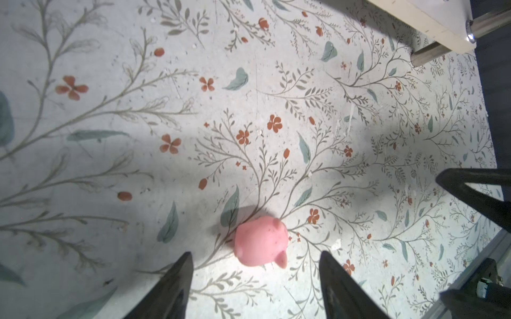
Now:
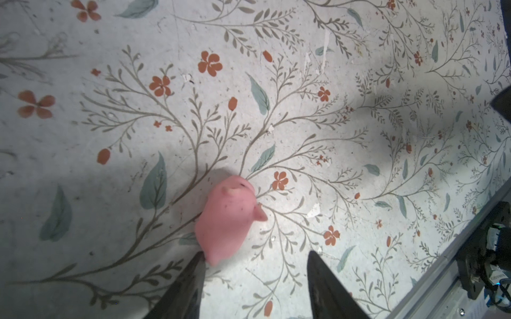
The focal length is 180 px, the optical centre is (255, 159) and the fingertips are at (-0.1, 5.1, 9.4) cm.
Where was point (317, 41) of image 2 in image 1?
[345, 111]
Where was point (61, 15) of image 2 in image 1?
[193, 87]
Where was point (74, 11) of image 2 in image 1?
[200, 84]
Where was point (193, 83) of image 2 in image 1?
[263, 136]
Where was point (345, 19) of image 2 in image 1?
[366, 96]
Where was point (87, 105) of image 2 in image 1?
[198, 147]
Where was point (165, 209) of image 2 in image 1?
[235, 228]
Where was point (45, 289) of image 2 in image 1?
[153, 279]
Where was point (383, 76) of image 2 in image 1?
[391, 140]
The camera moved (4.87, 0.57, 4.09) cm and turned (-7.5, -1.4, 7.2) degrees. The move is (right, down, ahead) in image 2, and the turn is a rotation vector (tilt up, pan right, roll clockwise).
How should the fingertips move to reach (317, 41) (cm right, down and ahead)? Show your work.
In image 1: (345, 111)
Lens distortion: small, but non-square pixels can throw off triangulation
Depth ≈ 16.6 cm
Right of the camera ≈ 5.7 cm
Down from the camera ≈ -10.2 cm
Offset = (right, down, depth) - fingertips = (5.7, -10.2, 16.6) - (-0.1, 5.1, 9.4) = (5.8, -15.3, 7.2) cm
Would closing now pinch that exact spot? no
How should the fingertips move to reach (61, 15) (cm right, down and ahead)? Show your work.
In image 1: (193, 87)
Lens distortion: small
With the camera's turn undone = (193, 87) rotated by (7.5, 1.4, -7.2) degrees = (184, 68)
Parallax in x = 184 - 61 = 123 px
Pixels from centre = 184 - 255 = -71 px
Depth = (focal length * move right - pixels from centre * move ahead) / parallax = (180 * 4.87 - (-71) * 4.09) / 123 = (876.6 - (-290.39)) / 123 = 1166.99 / 123 = 9.5 cm
Right of the camera ≈ -10.3 cm
Down from the camera ≈ -7.1 cm
Offset = (right, down, depth) - fingertips = (-10.3, -7.1, 9.5) - (-0.1, 5.1, 9.4) = (-10.2, -12.2, 0.1) cm
Would closing now pinch that exact spot? no
